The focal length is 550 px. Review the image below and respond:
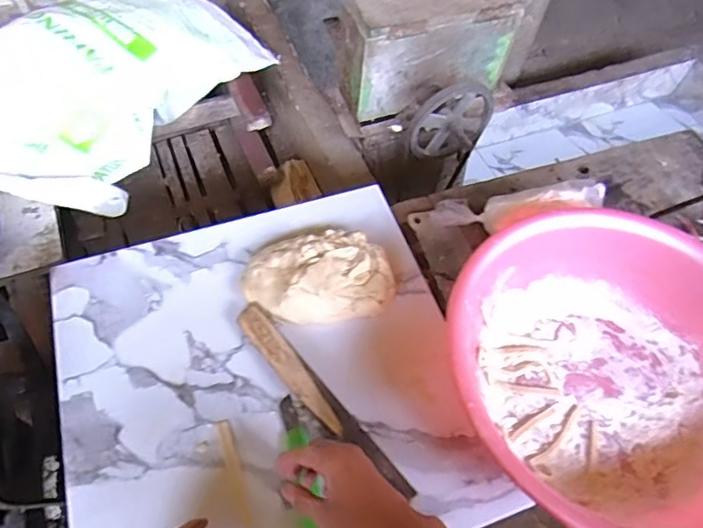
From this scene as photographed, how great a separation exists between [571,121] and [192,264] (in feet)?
6.112

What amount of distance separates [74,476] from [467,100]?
3.124 ft

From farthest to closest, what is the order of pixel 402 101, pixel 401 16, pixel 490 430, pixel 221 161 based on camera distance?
pixel 221 161 → pixel 402 101 → pixel 401 16 → pixel 490 430

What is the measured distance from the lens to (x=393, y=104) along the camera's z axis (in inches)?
47.22

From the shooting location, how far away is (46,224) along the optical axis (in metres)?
1.053

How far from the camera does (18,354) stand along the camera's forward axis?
0.760m

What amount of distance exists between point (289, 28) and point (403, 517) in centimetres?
168.4

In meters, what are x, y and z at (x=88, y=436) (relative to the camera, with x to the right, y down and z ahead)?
(-0.308, 0.201, 0.649)

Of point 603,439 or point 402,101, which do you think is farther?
point 402,101

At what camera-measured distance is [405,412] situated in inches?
27.01

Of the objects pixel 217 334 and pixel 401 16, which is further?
pixel 401 16

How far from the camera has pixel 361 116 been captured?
1.179 meters

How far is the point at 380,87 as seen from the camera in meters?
1.134

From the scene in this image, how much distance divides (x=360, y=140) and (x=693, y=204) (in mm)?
652

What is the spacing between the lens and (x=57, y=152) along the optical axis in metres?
1.065

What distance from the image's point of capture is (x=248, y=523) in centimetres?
61.2

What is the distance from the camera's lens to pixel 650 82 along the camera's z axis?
7.375ft

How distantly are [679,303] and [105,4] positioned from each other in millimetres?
1173

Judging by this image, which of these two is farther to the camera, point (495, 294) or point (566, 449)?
point (495, 294)

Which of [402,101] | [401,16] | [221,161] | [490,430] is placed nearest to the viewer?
[490,430]

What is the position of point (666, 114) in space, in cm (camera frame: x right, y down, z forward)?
(135.1, -63.9, 234.9)

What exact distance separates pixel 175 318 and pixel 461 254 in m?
0.430

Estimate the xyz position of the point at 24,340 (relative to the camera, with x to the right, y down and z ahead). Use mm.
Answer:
(-455, 105, 763)
